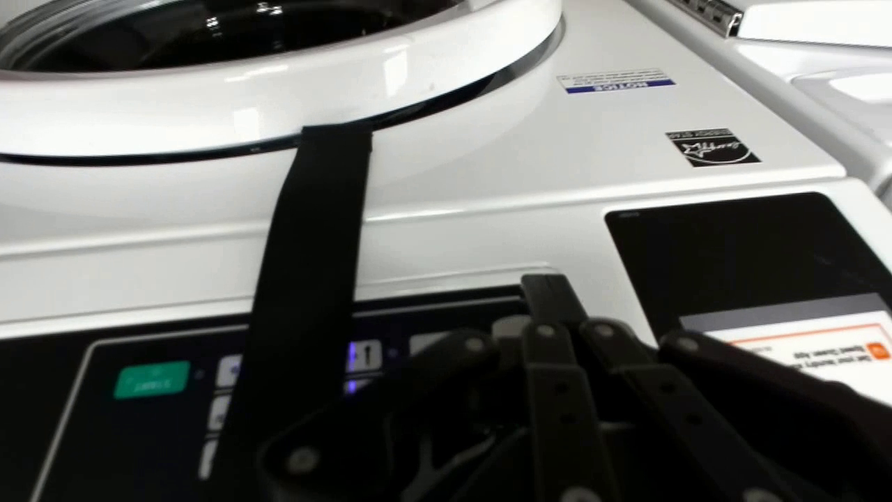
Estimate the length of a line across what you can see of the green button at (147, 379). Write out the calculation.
Actual size ≈ 2.4 cm
Edge pixels: (116, 383), (188, 376)
Size in the image = sqrt((188 - 116)^2 + (383 - 376)^2) = 72 px
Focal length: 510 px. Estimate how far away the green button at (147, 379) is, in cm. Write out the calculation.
Distance from the camera = focal length * actual size / size in the image = 510 * 2.4 / 72 = 17.0 cm
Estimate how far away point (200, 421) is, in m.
0.169
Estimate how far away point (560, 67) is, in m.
0.356
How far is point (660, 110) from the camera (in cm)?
30.1
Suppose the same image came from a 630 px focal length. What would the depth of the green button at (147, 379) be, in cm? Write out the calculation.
Distance from the camera = focal length * actual size / size in the image = 630 * 2.4 / 72 = 21.0 cm
